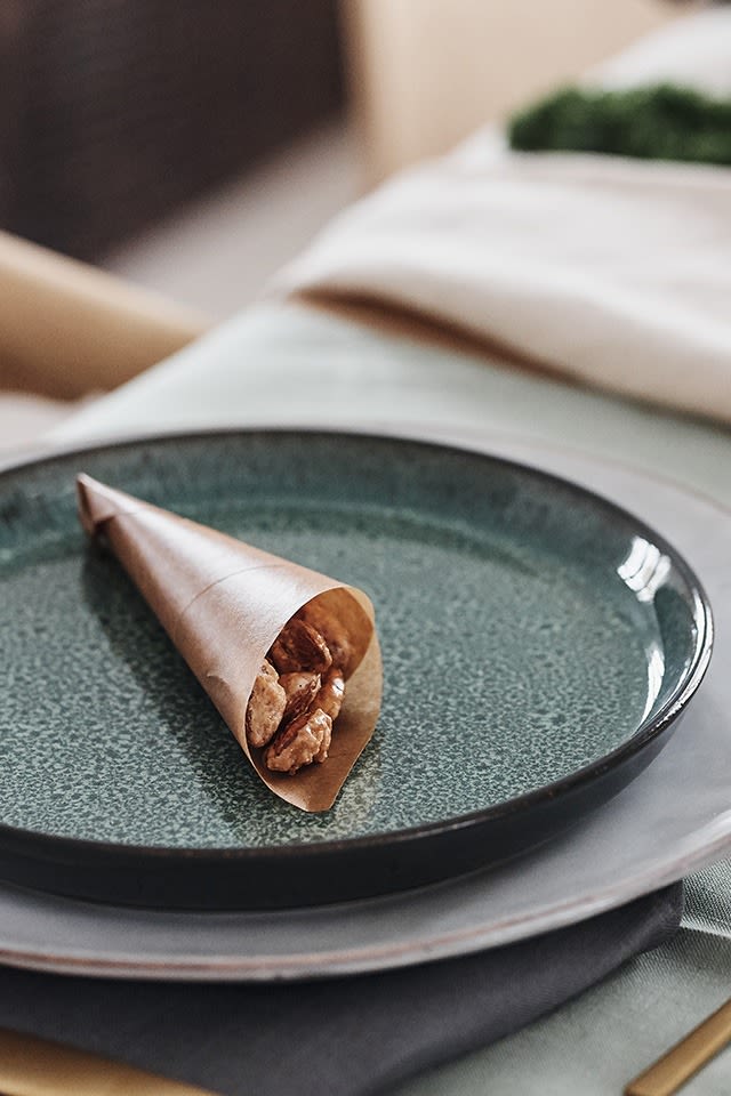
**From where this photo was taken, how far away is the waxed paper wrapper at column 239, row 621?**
63 centimeters.

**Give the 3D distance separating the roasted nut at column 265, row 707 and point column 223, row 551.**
Somewhere around 9 centimeters.

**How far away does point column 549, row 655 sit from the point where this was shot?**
65 centimeters, roughly.

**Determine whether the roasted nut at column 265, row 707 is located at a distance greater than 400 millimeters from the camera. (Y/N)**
Y

